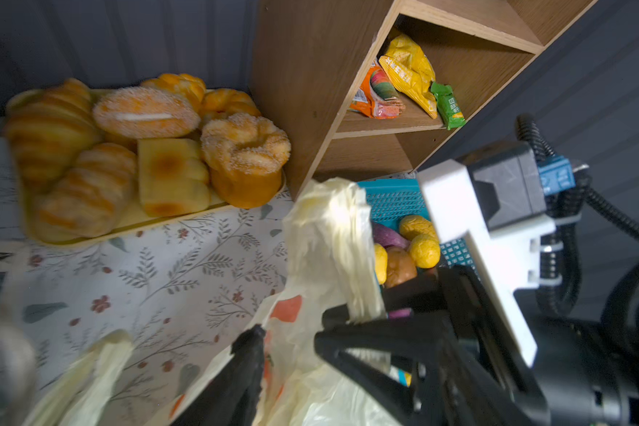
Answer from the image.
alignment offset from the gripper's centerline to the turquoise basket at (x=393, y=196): Right: 8.5cm; down: 9.1cm.
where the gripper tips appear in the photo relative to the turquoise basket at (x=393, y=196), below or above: Below.
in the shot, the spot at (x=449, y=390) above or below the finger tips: Below.
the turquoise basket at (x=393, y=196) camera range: 43.9cm.
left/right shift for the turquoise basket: Right: 8.5cm.
